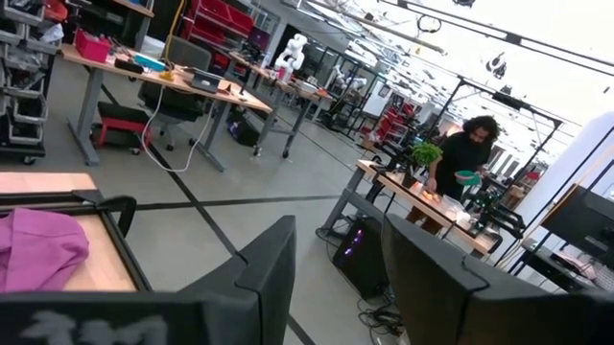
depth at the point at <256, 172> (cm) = 366
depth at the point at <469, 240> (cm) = 219
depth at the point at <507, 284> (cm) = 6
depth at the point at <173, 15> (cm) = 472
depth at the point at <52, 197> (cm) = 72
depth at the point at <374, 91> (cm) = 549
